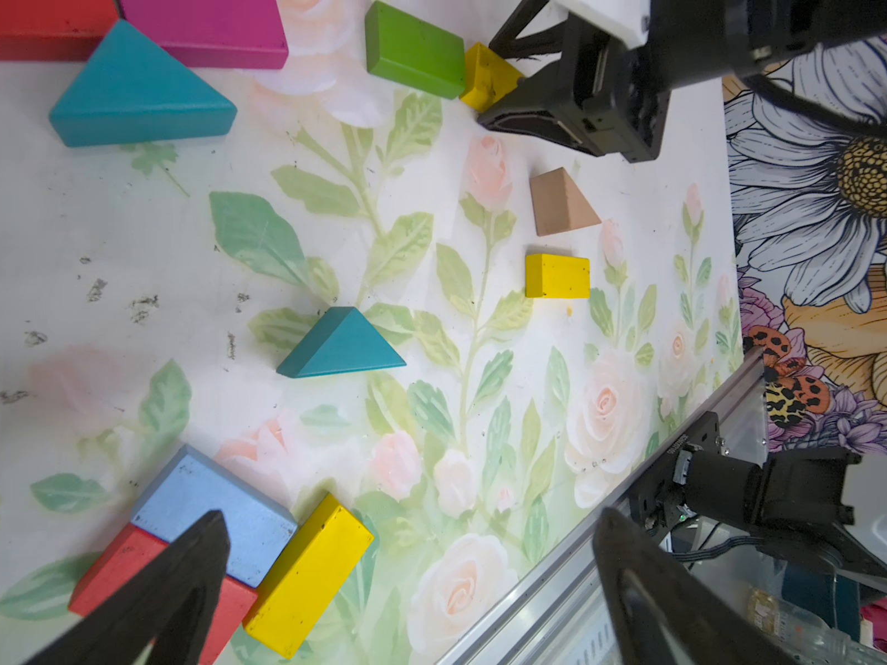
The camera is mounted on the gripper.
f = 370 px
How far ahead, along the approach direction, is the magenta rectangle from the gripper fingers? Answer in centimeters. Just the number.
12.6
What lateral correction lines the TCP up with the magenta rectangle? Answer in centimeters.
8.4 left
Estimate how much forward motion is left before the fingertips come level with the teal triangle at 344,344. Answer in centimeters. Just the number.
8.6
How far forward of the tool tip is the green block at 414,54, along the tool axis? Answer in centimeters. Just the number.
18.9
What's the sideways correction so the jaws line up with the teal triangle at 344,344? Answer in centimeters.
3.3 left
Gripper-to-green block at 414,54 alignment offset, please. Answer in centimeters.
0.1 left, 11.9 up
